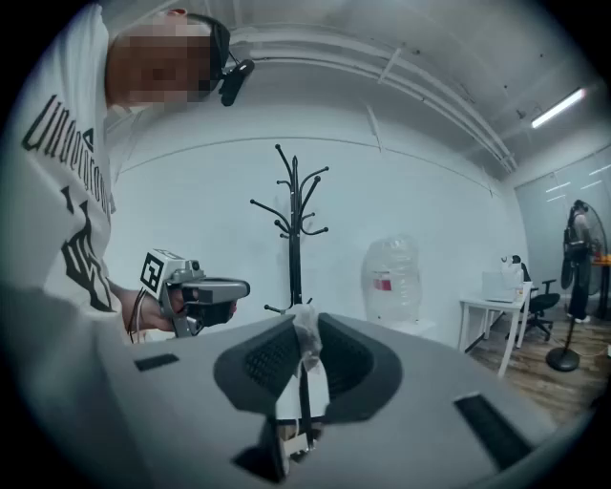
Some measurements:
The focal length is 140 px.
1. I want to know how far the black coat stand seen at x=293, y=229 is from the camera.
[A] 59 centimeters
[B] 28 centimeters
[A]
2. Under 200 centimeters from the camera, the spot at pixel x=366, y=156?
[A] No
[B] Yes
[B]
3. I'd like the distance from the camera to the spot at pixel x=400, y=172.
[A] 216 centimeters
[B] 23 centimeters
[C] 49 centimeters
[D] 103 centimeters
[D]
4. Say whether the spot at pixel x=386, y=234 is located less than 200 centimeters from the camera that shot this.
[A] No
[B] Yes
[B]
